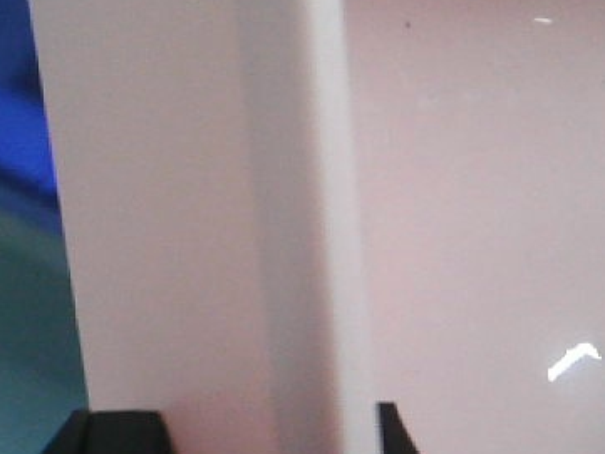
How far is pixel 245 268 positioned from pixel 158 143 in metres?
0.02

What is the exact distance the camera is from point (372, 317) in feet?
0.66

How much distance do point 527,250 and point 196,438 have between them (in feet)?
0.48

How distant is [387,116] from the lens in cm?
21.0

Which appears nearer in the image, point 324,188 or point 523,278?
point 324,188

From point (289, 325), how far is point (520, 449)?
149mm

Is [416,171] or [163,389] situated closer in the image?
[163,389]

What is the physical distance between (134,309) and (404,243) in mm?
102

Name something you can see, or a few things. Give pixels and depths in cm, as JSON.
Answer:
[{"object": "bin", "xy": [522, 221], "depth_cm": 22.7}]

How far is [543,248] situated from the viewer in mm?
230

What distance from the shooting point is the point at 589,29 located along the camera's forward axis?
0.817ft

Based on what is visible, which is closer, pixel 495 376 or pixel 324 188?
pixel 324 188

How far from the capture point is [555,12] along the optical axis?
243 mm

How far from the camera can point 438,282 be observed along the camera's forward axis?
0.689ft

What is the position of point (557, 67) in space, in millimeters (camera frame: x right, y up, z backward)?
(71, 45, -241)

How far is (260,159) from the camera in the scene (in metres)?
0.09

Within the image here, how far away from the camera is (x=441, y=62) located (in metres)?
0.22

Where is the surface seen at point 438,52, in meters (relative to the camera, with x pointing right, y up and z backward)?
(0.035, 0.045, -0.219)
